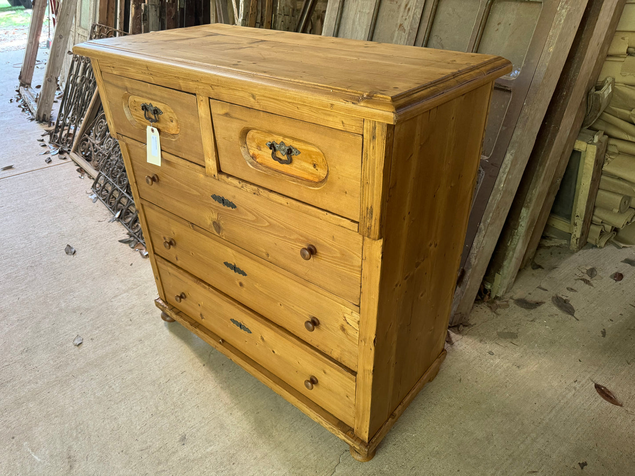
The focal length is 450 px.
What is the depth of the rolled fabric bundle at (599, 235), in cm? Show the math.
Opposite edges: (590, 224), (614, 235)
True size ≈ 16.1 cm
Apparent size = √((614 − 590)² + (235 − 224)²) = 26 px
Depth = focal length × true size ÷ apparent size = 450 × 16.1 ÷ 26 = 278.7 cm
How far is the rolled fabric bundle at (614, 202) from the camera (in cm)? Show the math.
Opposite edges: (596, 197), (629, 206)
True size ≈ 19.5 cm
Apparent size = √((629 − 596)² + (206 − 197)²) = 34 px
Depth = focal length × true size ÷ apparent size = 450 × 19.5 ÷ 34 = 258.1 cm
